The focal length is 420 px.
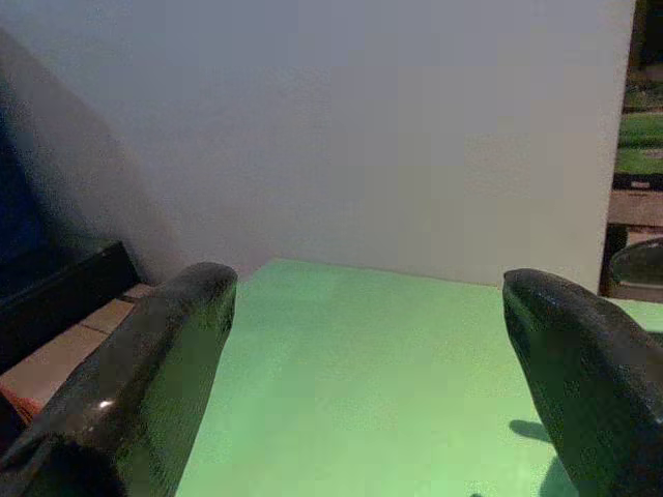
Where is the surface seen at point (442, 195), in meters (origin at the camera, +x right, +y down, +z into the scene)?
(0.131, -0.067, 0.513)

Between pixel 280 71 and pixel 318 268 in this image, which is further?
pixel 318 268

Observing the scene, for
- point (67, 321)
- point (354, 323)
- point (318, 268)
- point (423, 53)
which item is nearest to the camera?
point (423, 53)

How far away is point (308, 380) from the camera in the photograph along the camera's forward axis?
44.3cm

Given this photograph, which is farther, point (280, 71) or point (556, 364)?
point (280, 71)

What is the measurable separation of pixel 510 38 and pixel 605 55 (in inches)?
3.32

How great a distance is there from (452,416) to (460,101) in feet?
1.047

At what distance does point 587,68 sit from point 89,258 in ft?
2.837

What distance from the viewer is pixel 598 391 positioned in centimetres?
6.7

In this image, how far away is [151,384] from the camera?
0.202ft

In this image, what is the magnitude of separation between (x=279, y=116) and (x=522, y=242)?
0.349 meters

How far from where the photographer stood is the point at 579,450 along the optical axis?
0.237ft

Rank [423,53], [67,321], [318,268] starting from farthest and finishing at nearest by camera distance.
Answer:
[67,321], [318,268], [423,53]

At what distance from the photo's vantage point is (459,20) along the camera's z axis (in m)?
0.413

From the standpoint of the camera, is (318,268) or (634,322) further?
(318,268)

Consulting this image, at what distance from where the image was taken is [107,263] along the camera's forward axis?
854 millimetres

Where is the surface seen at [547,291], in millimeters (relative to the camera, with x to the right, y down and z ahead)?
(43, 8, 84)

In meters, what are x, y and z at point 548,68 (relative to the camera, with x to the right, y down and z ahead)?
(0.205, -0.175, 0.401)

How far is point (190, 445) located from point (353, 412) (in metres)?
0.341

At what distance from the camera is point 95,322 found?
79.5cm

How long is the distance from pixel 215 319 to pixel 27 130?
3.295 ft

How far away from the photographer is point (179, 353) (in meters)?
0.070

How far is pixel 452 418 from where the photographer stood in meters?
0.375
